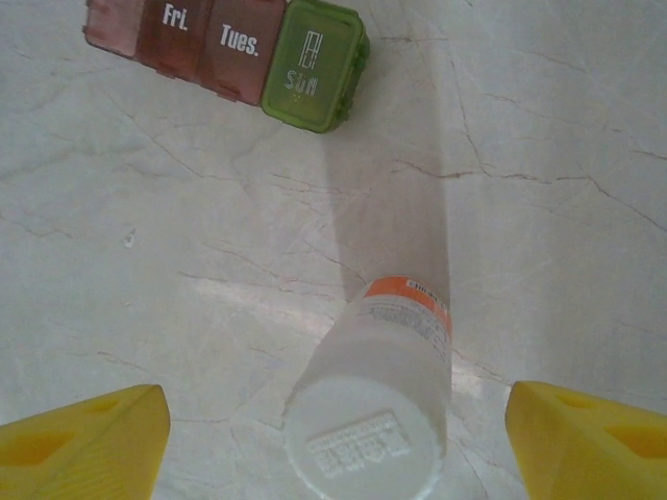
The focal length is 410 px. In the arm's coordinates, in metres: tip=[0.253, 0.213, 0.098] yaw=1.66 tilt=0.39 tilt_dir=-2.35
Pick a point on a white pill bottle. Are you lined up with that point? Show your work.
White pill bottle: pixel (377, 380)
Going straight down, the gripper lands at: (340, 394)
Gap right in the picture ~ 0.009 m
Gap up in the picture ~ 0.004 m
Picture right, in the arm's axes = (cos(yaw), sin(yaw)) = (cos(1.66), sin(1.66)) = (-0.089, 0.996)
Picture up, in the arm's axes = (-sin(yaw), cos(yaw)) = (-0.996, -0.089)
Move = gap right * picture right + gap up * picture up = 0.009 * (-0.089, 0.996) + 0.004 * (-0.996, -0.089) = (-0.005, 0.009) m
Target = tip + move = (0.253, 0.213) + (-0.005, 0.009) = (0.248, 0.222) m
Distance to move = sqrt((-0.005)**2 + 0.009**2) = 0.010 m
Lined up (within 0.02 m)? 0.010 < 0.02, so yes
